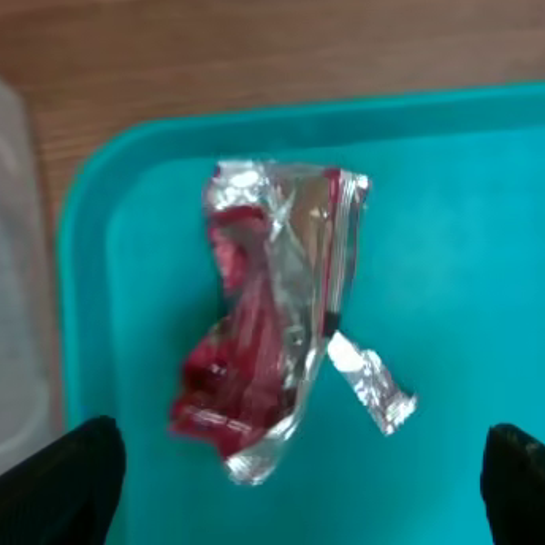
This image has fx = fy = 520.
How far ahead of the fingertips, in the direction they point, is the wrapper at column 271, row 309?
About 0.087 metres

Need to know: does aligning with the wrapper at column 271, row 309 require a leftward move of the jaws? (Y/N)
Y

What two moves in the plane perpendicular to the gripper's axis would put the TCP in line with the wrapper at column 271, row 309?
Left 0.011 metres and down 0.024 metres

